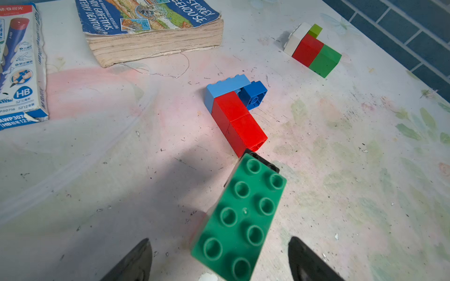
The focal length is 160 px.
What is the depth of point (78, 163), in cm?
17.2
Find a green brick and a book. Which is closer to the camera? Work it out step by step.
Green brick: pixel (327, 59), depth ~ 28.7 cm
Book: pixel (130, 29), depth ~ 21.5 cm
Compare the depths: 21.5 < 28.7
Answer: book
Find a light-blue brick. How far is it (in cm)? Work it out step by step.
Location: (233, 84)
Edges: (204, 102), (242, 74)
Size in the image = sqrt((242 - 204)**2 + (102 - 74)**2) = 47 px
Actual size ~ 6.6 cm
Depth = focal length * actual size / size in the image = 160 * 6.6 / 47 = 22.5 cm
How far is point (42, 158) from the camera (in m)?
0.167
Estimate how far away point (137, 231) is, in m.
0.157
